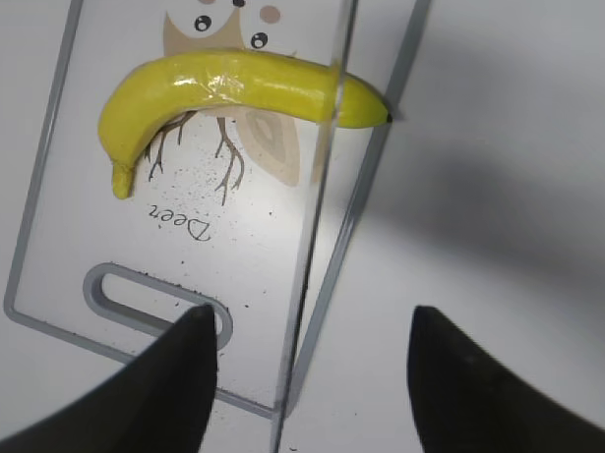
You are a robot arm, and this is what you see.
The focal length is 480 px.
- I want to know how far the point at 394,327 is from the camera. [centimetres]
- I'd say 32.6 cm.
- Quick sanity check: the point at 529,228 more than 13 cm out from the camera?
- Yes.
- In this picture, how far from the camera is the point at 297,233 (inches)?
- About 12.6 in.
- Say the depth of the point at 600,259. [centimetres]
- About 30.4 cm.
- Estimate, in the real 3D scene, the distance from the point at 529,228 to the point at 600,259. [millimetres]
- They're about 47 mm apart.
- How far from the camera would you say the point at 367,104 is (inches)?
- I'd estimate 10.8 in.
